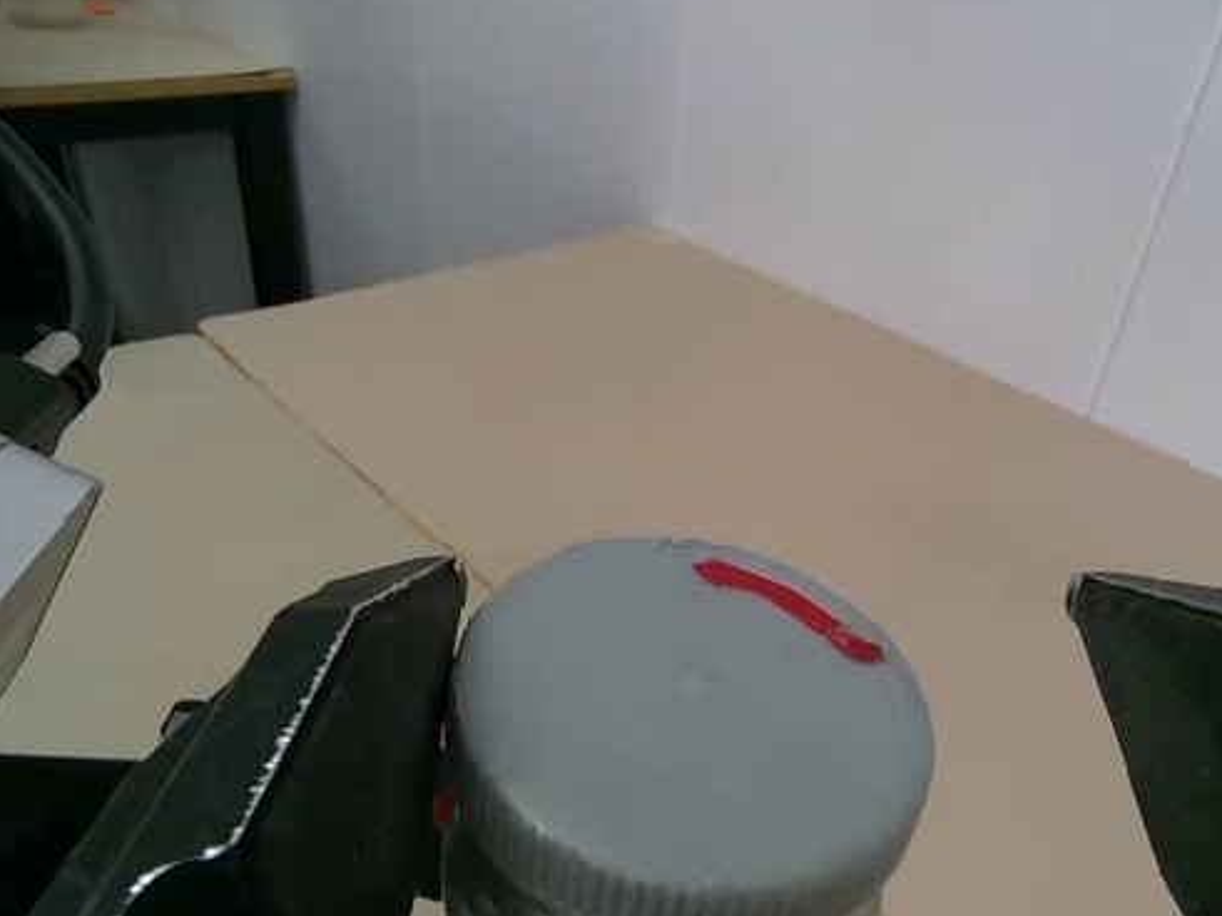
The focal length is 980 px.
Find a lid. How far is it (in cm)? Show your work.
Location: (693, 740)
Endpoints: (454, 743), (932, 743)
Size in pixels = 932 - 454 = 478 px
Real size ≈ 4.0 cm
Distance = focal length × real size / size in pixels = 980 × 4.0 / 478 = 8.2 cm
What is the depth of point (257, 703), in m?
0.06
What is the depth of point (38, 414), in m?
0.11
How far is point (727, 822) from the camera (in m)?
0.07
